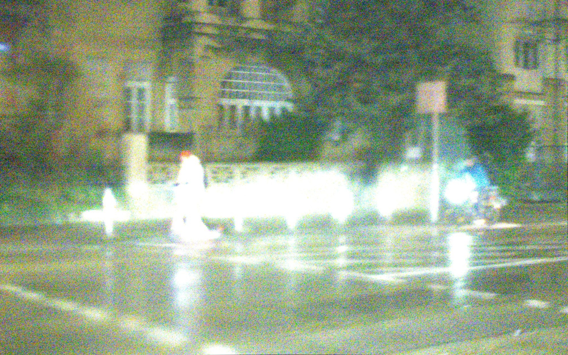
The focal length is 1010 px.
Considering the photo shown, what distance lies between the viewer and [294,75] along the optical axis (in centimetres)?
3159

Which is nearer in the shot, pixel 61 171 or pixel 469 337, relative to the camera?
pixel 469 337

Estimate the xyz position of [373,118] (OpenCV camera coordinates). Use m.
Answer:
(2.51, -1.51, 27.82)

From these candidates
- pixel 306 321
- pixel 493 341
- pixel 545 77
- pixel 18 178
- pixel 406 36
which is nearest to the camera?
pixel 493 341

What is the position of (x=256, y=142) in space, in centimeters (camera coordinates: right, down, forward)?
(-70, -84, 2724)

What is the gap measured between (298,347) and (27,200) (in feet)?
56.8

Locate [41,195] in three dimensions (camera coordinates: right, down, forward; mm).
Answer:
(-5749, 521, 24257)

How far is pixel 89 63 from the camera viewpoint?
29.1m

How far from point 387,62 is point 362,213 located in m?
4.53

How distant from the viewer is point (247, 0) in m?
32.9

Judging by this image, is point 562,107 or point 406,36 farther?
point 562,107

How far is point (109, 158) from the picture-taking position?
23.1 m

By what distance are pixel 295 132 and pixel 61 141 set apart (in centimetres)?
907

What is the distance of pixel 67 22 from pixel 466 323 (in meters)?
21.5

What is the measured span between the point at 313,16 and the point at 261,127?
6.30m

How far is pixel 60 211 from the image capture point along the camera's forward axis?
73.0ft

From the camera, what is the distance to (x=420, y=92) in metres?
27.8

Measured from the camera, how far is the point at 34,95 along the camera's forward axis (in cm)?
2795

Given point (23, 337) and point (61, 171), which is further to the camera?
point (61, 171)

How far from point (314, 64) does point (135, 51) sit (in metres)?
5.35

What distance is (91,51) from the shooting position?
1144 inches

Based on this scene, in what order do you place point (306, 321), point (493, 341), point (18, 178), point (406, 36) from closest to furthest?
point (493, 341) → point (306, 321) → point (18, 178) → point (406, 36)

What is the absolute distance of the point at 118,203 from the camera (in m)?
19.9
